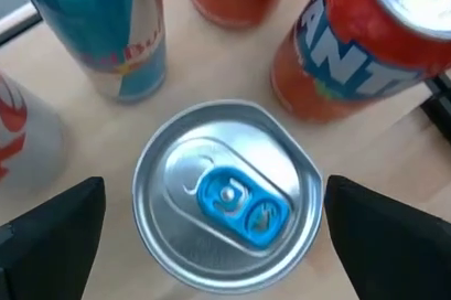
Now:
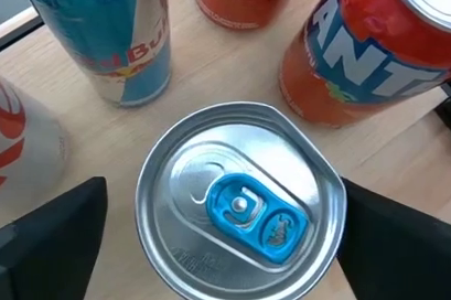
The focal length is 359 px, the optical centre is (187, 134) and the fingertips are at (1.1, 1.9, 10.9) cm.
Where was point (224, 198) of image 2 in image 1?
[214, 188]
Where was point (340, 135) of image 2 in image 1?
[328, 130]
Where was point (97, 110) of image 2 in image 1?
[95, 105]
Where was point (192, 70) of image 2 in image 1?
[187, 66]
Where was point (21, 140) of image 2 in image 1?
[23, 133]
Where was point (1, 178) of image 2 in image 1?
[4, 169]
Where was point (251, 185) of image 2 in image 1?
[238, 177]
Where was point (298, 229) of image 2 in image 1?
[280, 217]
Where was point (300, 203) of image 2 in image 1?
[282, 193]
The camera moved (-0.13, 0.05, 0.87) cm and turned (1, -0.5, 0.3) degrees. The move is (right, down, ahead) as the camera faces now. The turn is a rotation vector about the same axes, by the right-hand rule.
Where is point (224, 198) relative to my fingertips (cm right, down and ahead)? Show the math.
Same point in image 1: (214, 188)
Lens distortion: small
With the camera's turn undone = (214, 188) rotated by (-1, 0.5, -0.3) degrees = (218, 194)
Parallax in x = 218 - 224 = -6 px, too small to triangulate
Depth ≈ 9.1 cm
Right of the camera = (x - centre x) · depth / focal length = (224 - 187) · 9.1 / 359 = 0.9 cm
Down from the camera = (y - centre y) · depth / focal length = (198 - 134) · 9.1 / 359 = 1.6 cm
Offset = (right, down, depth) - fingertips = (0.9, 1.6, 9.1) - (1.1, 1.9, 10.9) = (-0.2, -0.3, -1.8) cm
Between the fingers? yes
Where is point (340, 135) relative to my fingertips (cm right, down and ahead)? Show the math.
Same point in image 1: (328, 130)
Lens distortion: small
With the camera's turn undone = (328, 130) rotated by (-1, 0.5, -0.3) degrees = (332, 136)
Parallax in x = 332 - 340 = -8 px, too small to triangulate
Depth ≈ 22.8 cm
Right of the camera = (x - centre x) · depth / focal length = (340 - 187) · 22.8 / 359 = 9.7 cm
Down from the camera = (y - centre y) · depth / focal length = (135 - 134) · 22.8 / 359 = 0.1 cm
Offset = (right, down, depth) - fingertips = (9.7, 0.1, 22.8) - (1.1, 1.9, 10.9) = (8.6, -1.8, 11.9) cm
Between the fingers? no
